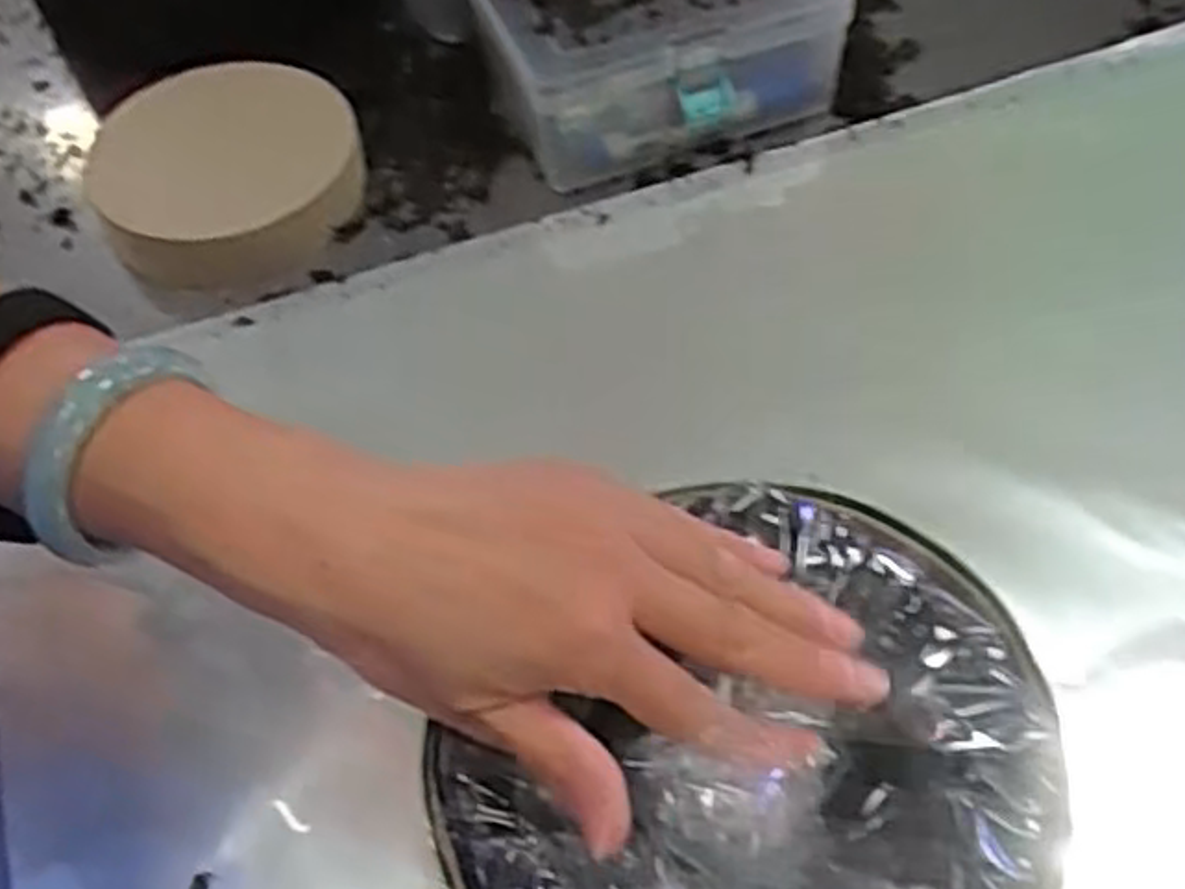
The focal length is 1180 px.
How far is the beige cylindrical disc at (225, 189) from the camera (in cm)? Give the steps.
Edges: (84, 176), (366, 176)
Physical size ≈ 14.6 cm
Size in the image = 366 − 84 = 282 px
Distance from the camera = focal length × physical size ÷ size in the image = 1180 × 14.6 ÷ 282 = 61.1 cm
